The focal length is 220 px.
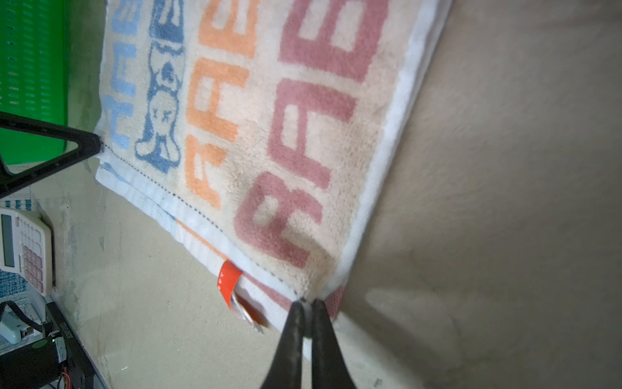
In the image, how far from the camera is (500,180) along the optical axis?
0.231ft

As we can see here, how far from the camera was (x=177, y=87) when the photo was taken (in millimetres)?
144

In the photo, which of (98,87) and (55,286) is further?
(55,286)

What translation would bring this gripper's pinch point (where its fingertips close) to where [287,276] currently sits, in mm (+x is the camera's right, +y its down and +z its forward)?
(-9, -10, 18)

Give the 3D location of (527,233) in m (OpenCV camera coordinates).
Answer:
(0.069, 0.012, 0.068)

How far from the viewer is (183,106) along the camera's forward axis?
0.14m

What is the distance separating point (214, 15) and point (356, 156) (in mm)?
109

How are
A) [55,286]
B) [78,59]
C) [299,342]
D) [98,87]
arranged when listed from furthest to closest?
[55,286] → [78,59] → [98,87] → [299,342]

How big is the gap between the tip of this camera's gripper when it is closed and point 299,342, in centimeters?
2.4

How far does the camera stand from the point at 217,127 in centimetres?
12.4

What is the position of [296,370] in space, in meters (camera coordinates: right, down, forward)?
(-0.003, 0.047, 0.061)

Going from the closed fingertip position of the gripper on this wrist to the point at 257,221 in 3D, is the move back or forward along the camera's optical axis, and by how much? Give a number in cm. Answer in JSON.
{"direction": "forward", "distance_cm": 2.2}

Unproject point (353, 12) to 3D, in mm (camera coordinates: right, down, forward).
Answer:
(17, -63, 81)

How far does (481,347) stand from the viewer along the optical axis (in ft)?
0.25

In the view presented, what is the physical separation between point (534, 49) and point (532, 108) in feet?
0.05

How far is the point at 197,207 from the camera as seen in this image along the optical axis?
5.66 inches

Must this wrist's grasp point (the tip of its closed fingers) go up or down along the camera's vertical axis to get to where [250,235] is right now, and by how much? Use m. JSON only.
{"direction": "up", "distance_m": 0.028}

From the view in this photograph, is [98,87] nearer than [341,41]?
No

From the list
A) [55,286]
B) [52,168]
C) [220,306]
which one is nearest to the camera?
[220,306]

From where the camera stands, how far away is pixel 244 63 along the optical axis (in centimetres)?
11.1

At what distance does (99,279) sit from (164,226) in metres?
0.19

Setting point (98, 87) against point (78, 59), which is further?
point (78, 59)

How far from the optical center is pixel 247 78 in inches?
4.34

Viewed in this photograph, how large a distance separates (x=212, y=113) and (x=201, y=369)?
0.17 metres

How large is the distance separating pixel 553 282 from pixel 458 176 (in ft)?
0.13

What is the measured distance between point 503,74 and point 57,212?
0.54m

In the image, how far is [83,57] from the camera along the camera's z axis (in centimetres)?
24.6
